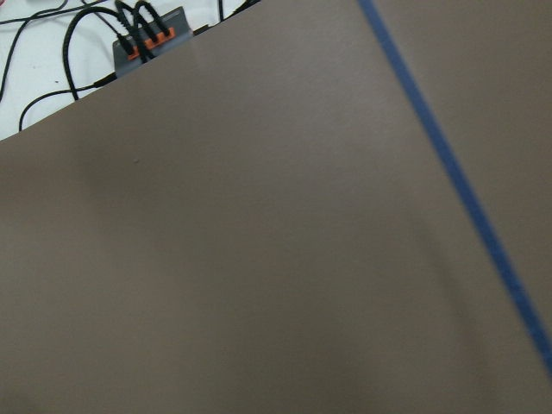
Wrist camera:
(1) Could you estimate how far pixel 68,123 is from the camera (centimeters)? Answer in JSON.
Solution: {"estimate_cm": 34}
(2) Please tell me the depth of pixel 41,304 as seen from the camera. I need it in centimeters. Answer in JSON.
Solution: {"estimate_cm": 31}
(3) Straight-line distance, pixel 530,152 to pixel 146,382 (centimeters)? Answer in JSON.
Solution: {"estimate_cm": 31}
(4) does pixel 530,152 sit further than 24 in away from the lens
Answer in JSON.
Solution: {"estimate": false}
